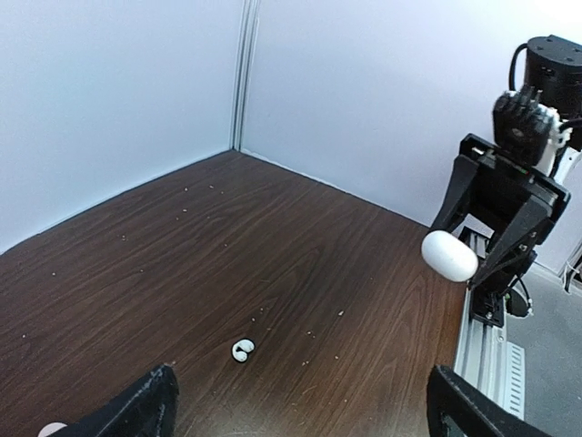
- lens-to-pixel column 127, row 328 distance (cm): 33.7
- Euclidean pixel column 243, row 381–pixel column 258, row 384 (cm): 1.8
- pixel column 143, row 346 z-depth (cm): 32.2
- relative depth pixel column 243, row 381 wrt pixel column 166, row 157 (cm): -38.6
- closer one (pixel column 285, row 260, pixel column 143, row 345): pixel column 143, row 345
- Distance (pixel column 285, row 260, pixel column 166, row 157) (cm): 43.0
